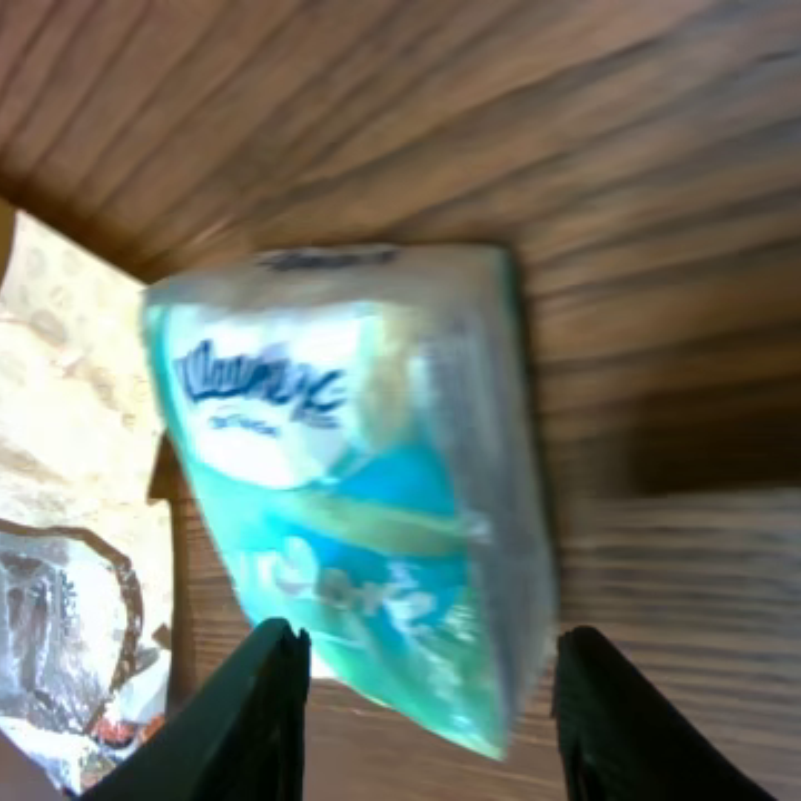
- Should the TCP slide left or right to align with the teal packet at 337,366?
- left
- For pointing straight at the teal packet at 337,366, is the needed shift up or down in the camera frame?
- up
